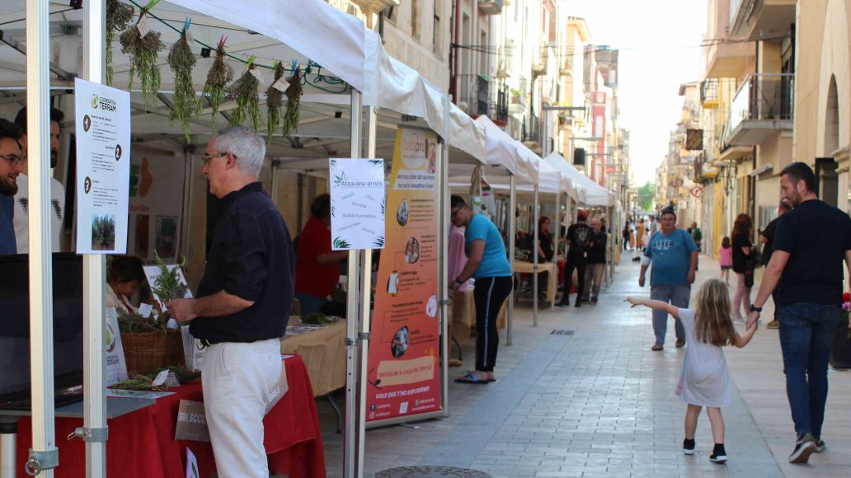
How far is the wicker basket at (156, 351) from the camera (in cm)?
498.0
